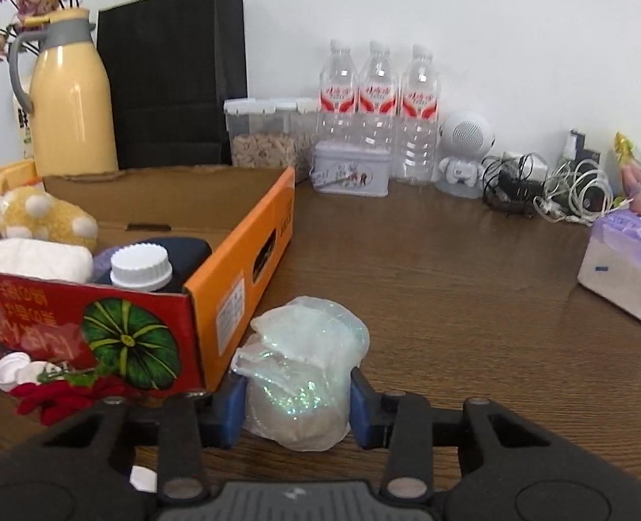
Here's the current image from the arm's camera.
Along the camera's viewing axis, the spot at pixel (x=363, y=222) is 43.5 cm out.
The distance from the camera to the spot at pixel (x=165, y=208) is 38.4 cm.
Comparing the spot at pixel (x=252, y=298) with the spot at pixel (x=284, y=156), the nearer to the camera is the spot at pixel (x=252, y=298).
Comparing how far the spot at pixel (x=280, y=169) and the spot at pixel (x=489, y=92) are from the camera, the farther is the spot at pixel (x=489, y=92).
